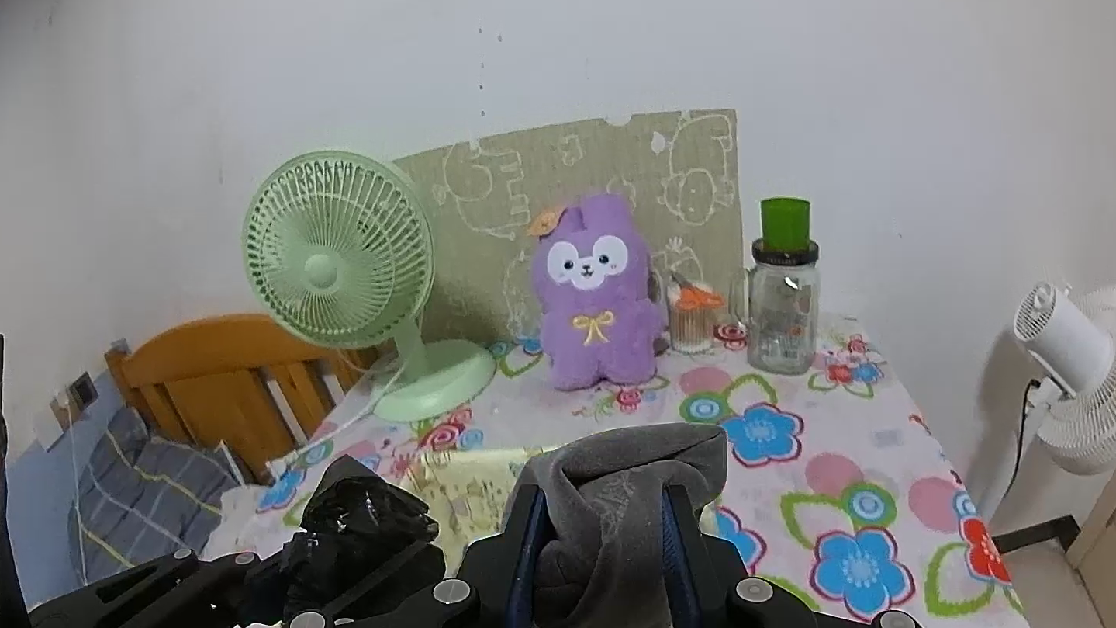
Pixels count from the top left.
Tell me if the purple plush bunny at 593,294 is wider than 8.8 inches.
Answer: No.
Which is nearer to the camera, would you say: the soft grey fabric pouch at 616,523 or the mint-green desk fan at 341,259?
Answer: soft grey fabric pouch
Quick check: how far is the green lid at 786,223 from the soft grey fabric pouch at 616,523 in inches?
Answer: 16.1
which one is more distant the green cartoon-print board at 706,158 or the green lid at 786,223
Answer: green cartoon-print board
